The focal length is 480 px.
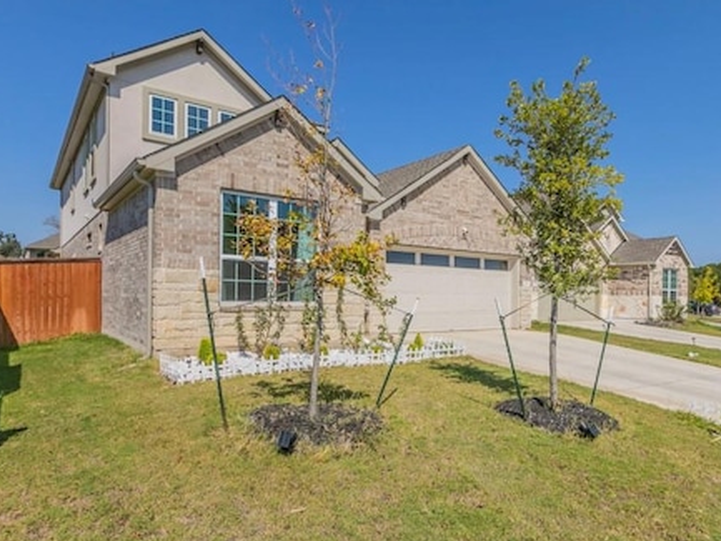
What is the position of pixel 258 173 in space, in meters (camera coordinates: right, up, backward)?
(-2.11, 2.08, -10.88)

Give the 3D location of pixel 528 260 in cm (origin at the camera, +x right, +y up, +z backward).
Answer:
(251, 15, -682)

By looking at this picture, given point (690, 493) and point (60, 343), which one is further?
point (60, 343)

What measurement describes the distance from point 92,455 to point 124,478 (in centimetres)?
83

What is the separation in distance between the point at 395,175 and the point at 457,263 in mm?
4401

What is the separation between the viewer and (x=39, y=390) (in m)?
8.11

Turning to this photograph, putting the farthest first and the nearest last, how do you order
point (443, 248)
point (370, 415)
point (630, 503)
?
point (443, 248)
point (370, 415)
point (630, 503)

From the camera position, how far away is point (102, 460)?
506 centimetres

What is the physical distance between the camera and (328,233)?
581cm

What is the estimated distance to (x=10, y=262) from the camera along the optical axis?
43.3 feet

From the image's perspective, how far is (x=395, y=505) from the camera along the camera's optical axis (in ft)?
13.1

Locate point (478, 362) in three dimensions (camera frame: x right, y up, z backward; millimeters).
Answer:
(2777, -2130, -10741)

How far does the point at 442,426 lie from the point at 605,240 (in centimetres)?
2543

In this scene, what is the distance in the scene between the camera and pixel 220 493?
4247mm

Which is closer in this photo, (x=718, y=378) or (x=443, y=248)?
(x=718, y=378)

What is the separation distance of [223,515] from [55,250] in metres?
33.0

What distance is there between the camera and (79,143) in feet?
65.2

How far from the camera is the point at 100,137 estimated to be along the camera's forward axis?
1534cm

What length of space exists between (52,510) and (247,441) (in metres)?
1.73

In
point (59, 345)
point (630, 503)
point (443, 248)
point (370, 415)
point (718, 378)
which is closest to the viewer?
point (630, 503)

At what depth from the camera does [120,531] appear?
370cm

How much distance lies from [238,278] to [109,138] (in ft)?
21.5

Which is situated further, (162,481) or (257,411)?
(257,411)
